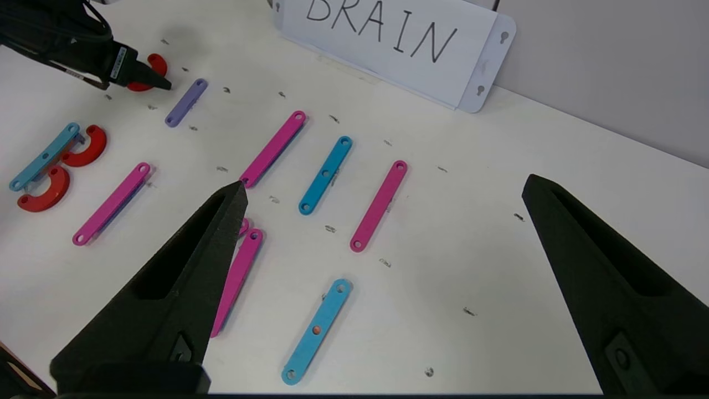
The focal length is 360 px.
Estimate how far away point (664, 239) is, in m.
0.400
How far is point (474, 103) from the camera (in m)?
0.467
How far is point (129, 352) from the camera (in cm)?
7.3
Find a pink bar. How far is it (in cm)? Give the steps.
Position in the image: (397, 172)
Endpoints: (354, 251), (403, 161)
Apparent size = √((403 − 354)² + (251 − 161)²) = 102 px
True size ≈ 13.0 cm
Depth = focal length × true size / apparent size = 360 × 13.0 / 102 = 45.9 cm
